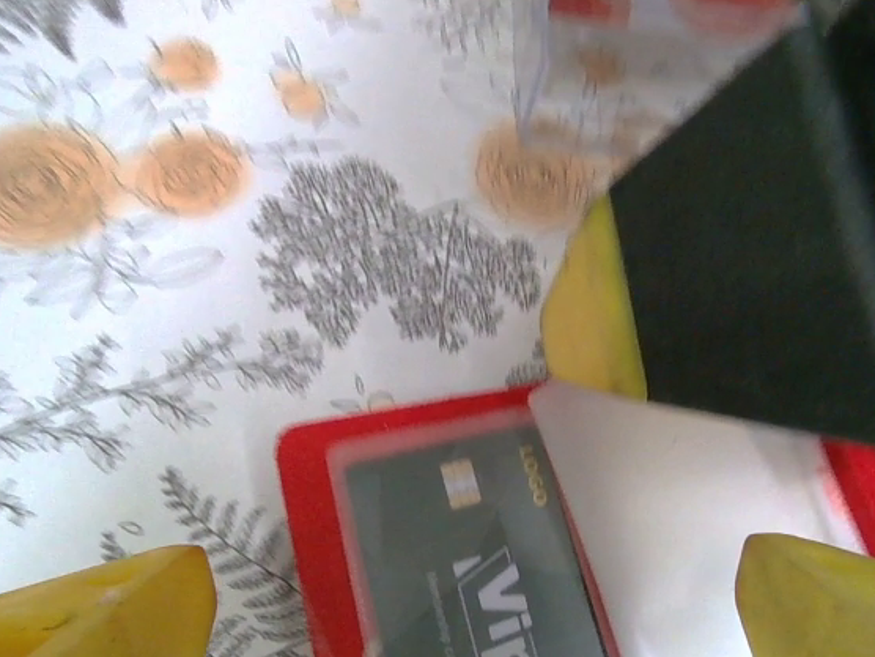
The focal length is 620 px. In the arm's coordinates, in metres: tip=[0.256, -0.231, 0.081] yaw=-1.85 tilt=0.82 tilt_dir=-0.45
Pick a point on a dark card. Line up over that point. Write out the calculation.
Dark card: pixel (477, 596)
Going straight down, the gripper lands at: (433, 571)
Offset right in the image ≈ 0.011 m
Offset up in the image ≈ -0.005 m
Image right, in the arm's axes = (cos(yaw), sin(yaw)) = (cos(-1.85), sin(-1.85)) = (-0.276, -0.961)
Image up, in the arm's axes = (-sin(yaw), cos(yaw)) = (0.961, -0.276)
Move = offset right × image right + offset up × image up = 0.011 × (-0.276, -0.961) + (-0.005) × (0.961, -0.276) = (-0.008, -0.009) m
Target = tip + move = (0.256, -0.231) + (-0.008, -0.009) = (0.248, -0.240) m
Length of the move = √((-0.008)² + (-0.009)²) = 0.012 m
Lined up before the move (within 0.02 m)? 0.012 < 0.02, so yes
